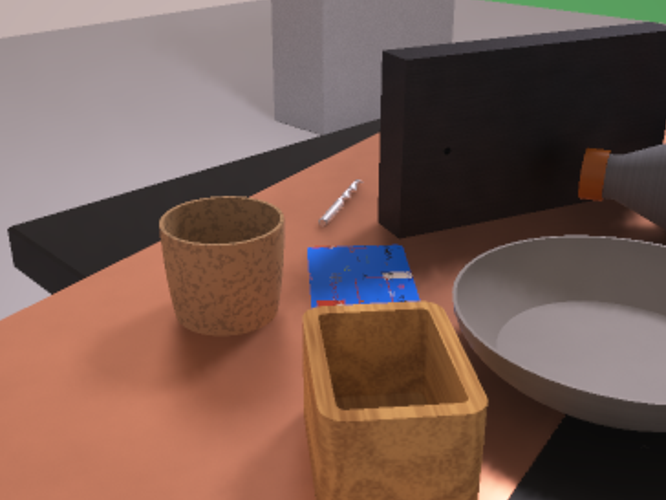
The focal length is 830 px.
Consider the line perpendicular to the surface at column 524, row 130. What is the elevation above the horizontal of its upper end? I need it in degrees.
0 deg

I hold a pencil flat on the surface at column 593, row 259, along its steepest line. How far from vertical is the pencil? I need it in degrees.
31 deg

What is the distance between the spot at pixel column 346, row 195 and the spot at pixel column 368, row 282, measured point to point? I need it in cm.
11.5 cm

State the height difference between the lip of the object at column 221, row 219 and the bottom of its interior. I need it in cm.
4.0 cm

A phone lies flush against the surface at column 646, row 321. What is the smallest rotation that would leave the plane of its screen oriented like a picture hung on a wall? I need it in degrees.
90 deg

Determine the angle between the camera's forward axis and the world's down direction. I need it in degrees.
65 deg

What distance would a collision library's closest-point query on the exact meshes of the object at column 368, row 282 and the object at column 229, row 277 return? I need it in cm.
1.6 cm

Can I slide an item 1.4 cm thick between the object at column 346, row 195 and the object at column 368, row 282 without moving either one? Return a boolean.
true

